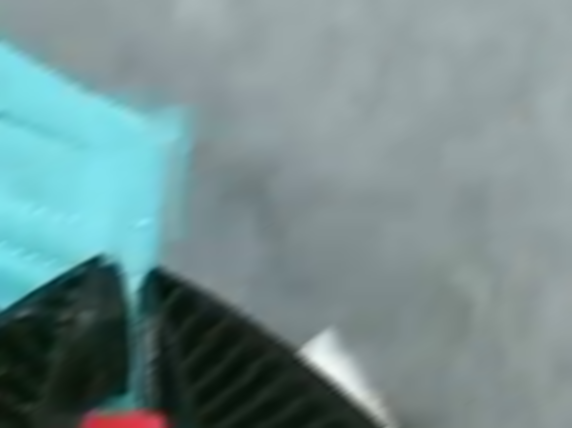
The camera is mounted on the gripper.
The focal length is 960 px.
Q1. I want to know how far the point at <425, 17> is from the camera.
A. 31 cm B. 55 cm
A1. A

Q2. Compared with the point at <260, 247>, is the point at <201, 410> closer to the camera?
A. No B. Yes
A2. B

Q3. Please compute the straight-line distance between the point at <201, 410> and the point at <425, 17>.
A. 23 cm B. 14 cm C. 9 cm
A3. A

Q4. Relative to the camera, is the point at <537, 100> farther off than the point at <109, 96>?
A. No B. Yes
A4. B

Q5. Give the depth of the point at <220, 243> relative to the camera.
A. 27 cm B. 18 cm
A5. A

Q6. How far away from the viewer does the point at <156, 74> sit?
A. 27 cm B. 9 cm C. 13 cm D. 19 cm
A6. A

